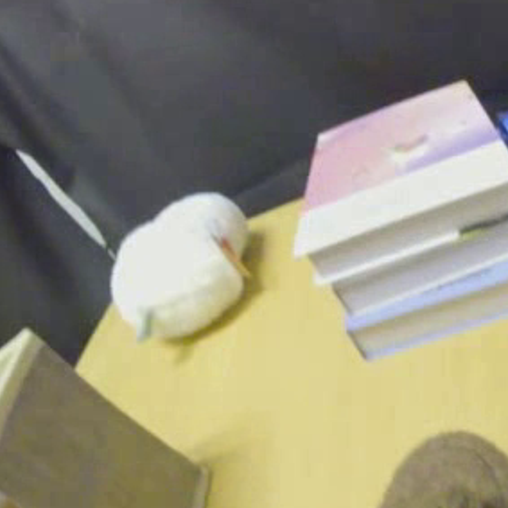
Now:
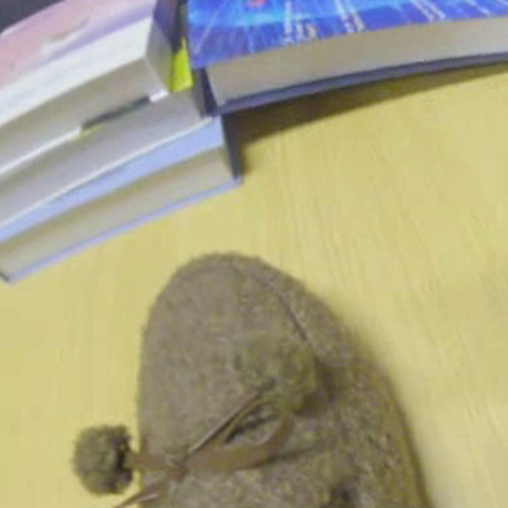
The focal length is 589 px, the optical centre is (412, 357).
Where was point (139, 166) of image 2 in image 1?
[504, 269]
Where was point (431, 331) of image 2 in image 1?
out of view
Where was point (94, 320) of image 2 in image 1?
[467, 392]
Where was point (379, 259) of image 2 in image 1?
out of view
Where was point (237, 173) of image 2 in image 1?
out of view
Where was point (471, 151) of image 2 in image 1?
out of view
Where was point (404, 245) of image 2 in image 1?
out of view
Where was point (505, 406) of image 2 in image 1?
out of view
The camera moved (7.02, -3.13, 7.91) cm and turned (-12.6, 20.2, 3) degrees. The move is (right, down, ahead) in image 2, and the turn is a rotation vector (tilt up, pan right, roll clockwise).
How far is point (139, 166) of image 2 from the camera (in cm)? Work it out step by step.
Match in image 1: (504, 269)
Lens distortion: too large to triangulate
Depth by eye: about 28.2 cm
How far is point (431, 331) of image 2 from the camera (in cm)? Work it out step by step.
Match in image 1: out of view, so can't triangulate
Depth by eye: about 24.2 cm
